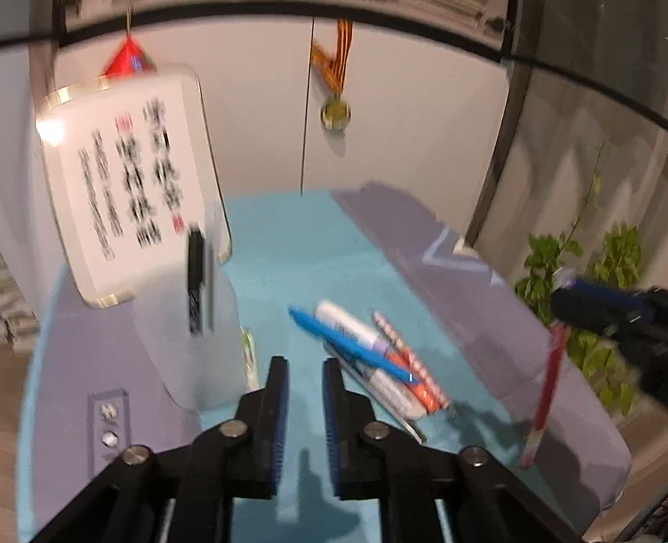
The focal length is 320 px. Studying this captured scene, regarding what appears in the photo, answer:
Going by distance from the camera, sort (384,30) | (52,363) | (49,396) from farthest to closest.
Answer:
(384,30), (52,363), (49,396)

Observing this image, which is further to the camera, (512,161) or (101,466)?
(512,161)

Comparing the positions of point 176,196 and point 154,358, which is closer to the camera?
point 154,358

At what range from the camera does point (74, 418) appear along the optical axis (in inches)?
7.17

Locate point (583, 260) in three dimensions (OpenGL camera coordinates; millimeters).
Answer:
(601, 34, -597)

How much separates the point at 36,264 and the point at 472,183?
117.4 cm

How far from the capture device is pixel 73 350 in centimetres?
23.2

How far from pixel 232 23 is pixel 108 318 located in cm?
53.6

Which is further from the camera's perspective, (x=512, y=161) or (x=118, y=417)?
(x=512, y=161)

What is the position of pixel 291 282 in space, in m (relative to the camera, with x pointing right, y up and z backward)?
(-0.047, -0.012, -0.352)

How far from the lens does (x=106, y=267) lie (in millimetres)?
279

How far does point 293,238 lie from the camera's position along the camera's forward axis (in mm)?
420

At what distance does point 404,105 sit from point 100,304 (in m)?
0.686

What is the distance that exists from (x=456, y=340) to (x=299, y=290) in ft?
0.582

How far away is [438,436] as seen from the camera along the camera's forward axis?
230 mm

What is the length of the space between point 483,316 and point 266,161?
51.8 centimetres

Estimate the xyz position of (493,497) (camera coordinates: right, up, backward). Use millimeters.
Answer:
(36, -48, -50)

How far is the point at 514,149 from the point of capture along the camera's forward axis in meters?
0.788

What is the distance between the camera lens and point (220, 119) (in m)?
0.549

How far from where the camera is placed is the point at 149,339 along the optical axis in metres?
0.162

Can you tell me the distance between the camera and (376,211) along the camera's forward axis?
20.14 inches

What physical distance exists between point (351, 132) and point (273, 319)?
502 mm

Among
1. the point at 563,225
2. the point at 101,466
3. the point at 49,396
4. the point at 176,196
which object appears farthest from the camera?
the point at 563,225
